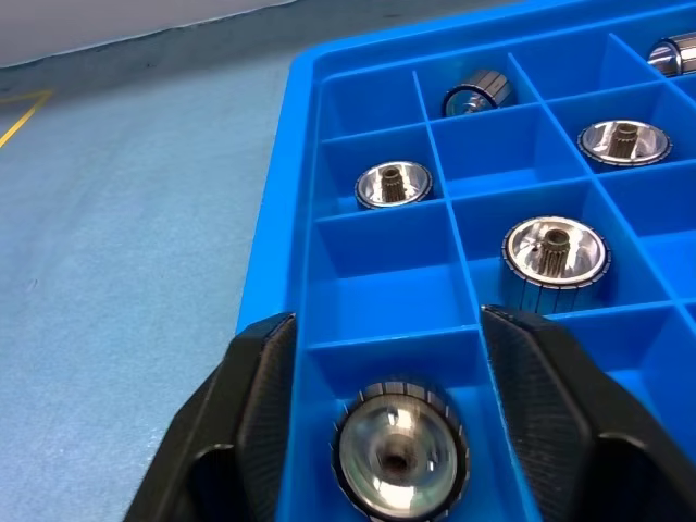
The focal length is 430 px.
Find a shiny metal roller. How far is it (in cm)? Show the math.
Pixel: (399, 448)
Endpoints: (333, 453), (468, 449)
Apparent size = sqrt((468 - 333)^2 + (453 - 449)^2) = 135 px
Actual size ≈ 3.7 cm
Distance from the camera = focal length * actual size / apparent size = 430 * 3.7 / 135 = 11.8 cm
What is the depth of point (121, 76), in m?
0.457
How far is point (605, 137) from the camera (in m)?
0.187
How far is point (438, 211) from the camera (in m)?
0.170
